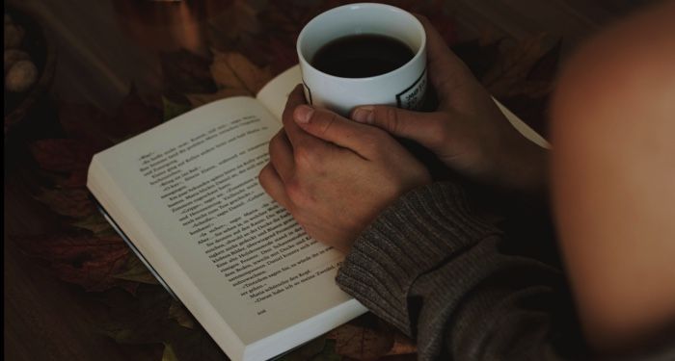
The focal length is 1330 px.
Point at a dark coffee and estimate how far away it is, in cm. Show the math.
Pixel: (362, 56)
Edges: (311, 60), (413, 52)
Span in pixels = √((413 - 311)² + (60 - 52)²) = 102 px
Physical span ≈ 6.7 cm
Depth = focal length × physical span / span in pixels = 1330 × 6.7 / 102 = 87.4 cm
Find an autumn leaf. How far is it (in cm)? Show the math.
Pixel: (81, 258)
Edges: (13, 238), (137, 284)
Span in pixels = √((137 - 13)² + (284 - 238)²) = 132 px
Physical span ≈ 9.0 cm
Depth = focal length × physical span / span in pixels = 1330 × 9.0 / 132 = 90.7 cm
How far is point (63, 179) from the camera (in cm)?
95.5
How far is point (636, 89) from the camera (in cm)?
66.6
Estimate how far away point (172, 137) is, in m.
0.957
